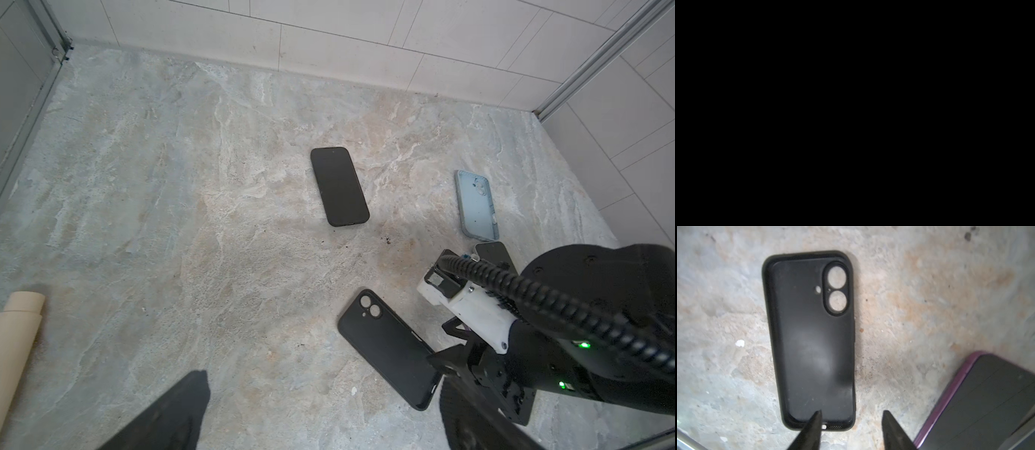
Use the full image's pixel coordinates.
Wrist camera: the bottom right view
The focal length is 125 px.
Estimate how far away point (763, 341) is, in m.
0.120
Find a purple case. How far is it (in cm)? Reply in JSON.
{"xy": [987, 400], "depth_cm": 11.5}
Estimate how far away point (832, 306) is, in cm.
11.2
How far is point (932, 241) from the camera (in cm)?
10.1
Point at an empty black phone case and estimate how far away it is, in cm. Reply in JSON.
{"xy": [810, 346], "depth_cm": 11.9}
